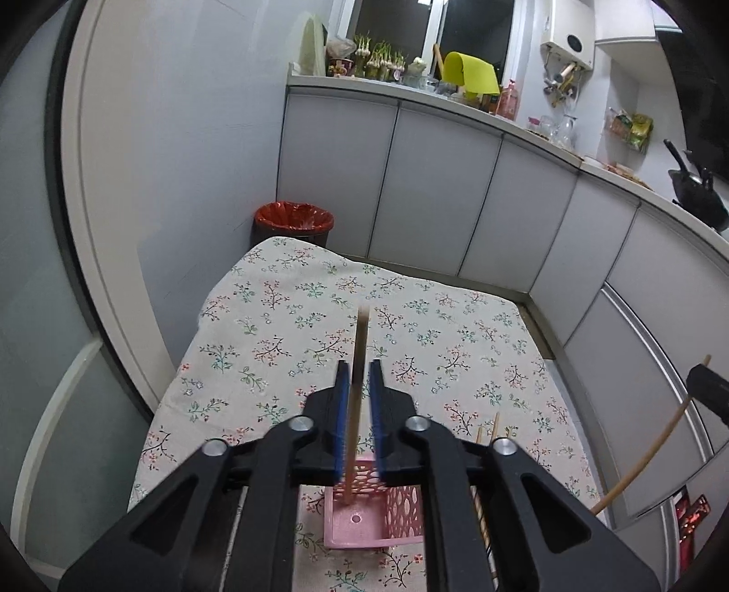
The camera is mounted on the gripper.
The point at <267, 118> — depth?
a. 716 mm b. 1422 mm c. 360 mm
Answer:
a.
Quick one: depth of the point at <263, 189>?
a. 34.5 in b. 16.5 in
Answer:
a.
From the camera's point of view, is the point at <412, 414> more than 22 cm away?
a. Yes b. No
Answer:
b.
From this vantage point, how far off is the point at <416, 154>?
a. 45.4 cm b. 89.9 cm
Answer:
b.
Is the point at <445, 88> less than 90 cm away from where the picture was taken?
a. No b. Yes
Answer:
a.
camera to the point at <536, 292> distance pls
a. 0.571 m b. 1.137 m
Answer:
b.
